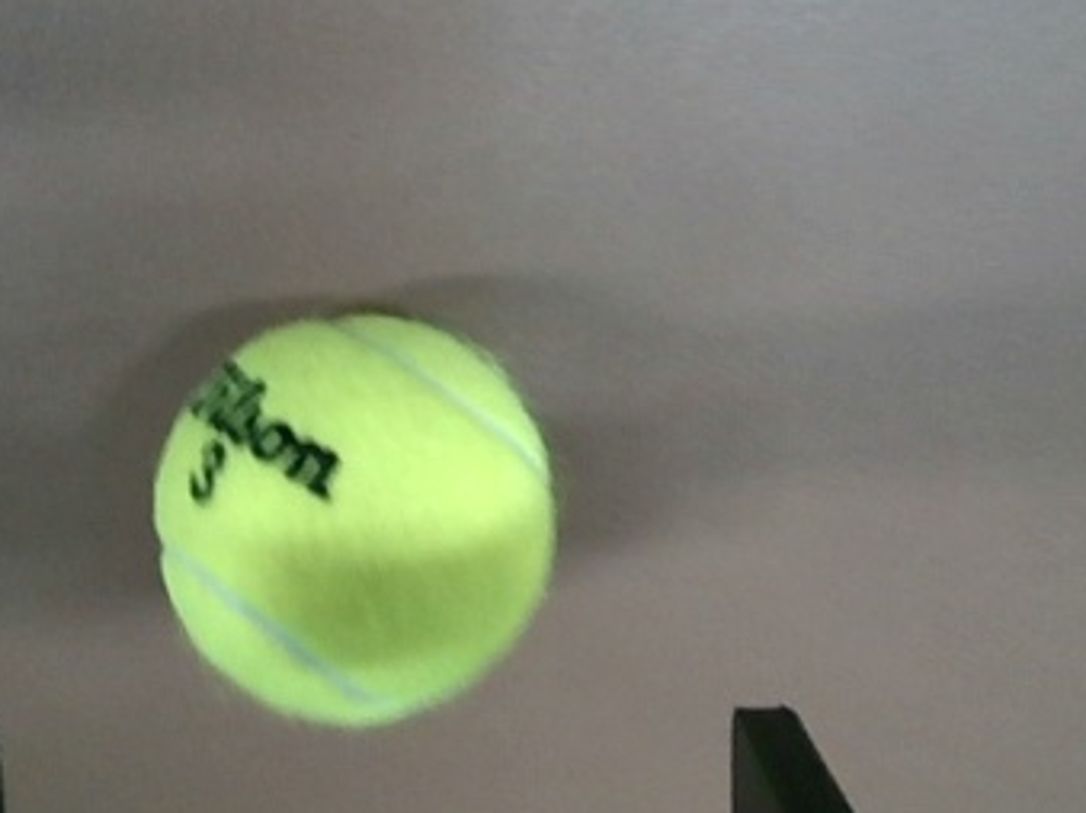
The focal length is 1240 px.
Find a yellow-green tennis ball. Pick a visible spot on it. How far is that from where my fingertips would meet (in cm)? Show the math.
Where the fingertips would meet: at (368, 734), depth ≈ 16.4 cm
Yellow-green tennis ball: at (353, 478), depth ≈ 19.1 cm
Ahead = object depth − fingertip depth = 19.1 − 16.4 = 2.7 cm
Right of the fingertips ≈ -0.4 cm
Down from the fingertips ≈ -3.0 cm
Straight-line distance = √(ahead² + right² + down²) = √(2.7² + (-0.4)² + (-3.0)²) = 4.1 cm
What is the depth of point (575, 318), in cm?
23.7
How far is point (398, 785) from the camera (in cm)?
26.5
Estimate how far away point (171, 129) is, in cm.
22.7
